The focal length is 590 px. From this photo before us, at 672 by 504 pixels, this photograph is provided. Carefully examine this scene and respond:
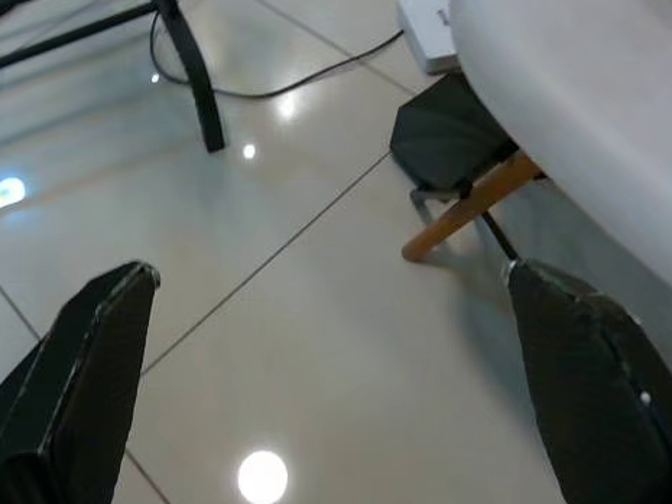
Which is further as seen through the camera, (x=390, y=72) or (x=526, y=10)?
(x=390, y=72)

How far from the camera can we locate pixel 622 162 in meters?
0.339

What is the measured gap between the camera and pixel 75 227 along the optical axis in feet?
2.547

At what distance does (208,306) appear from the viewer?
74.0cm

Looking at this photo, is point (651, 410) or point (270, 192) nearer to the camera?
point (651, 410)

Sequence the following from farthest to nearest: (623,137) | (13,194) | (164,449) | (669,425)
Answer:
1. (13,194)
2. (164,449)
3. (623,137)
4. (669,425)

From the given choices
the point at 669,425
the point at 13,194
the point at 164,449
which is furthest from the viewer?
the point at 13,194

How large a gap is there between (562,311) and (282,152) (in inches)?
30.36

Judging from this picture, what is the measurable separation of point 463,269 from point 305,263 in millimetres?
204

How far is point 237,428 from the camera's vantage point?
0.661 m

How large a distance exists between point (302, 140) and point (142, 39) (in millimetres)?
340

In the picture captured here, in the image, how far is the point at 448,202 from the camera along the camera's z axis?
0.809 metres

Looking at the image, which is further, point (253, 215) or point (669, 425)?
point (253, 215)

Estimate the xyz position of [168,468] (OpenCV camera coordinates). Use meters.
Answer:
(-0.182, 0.234, 0.634)

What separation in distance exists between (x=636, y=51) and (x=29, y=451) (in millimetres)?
400

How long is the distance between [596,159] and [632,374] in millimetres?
298

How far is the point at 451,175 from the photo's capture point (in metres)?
0.804

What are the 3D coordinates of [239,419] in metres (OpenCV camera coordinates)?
(-0.110, 0.188, 0.666)

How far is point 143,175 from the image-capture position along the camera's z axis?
2.673 feet

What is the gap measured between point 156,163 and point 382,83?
0.362m

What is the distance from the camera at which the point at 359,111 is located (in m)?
0.871

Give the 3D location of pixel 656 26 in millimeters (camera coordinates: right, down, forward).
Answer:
(199, -141, 372)

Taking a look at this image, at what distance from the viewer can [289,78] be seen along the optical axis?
896 millimetres
